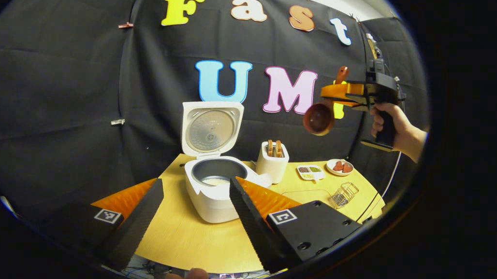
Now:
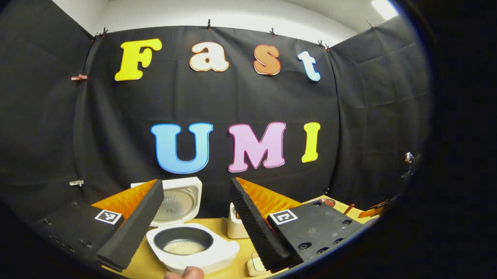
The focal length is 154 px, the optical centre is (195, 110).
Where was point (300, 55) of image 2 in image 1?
[332, 20]
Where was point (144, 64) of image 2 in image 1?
[189, 12]
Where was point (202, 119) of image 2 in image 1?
[242, 58]
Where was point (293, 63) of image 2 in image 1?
[326, 25]
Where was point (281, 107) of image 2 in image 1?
[314, 60]
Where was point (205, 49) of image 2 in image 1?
[245, 3]
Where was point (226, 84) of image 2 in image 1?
[264, 32]
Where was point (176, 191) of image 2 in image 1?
[220, 113]
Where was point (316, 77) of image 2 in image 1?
[347, 42]
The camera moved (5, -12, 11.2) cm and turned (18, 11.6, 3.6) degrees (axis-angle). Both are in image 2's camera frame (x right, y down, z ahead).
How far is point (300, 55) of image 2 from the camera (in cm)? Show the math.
In image 1: (332, 20)
Lens distortion: too large to triangulate
Depth ≈ 82.9 cm
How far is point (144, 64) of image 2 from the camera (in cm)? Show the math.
In image 1: (189, 12)
Lens distortion: too large to triangulate
Depth ≈ 86.2 cm
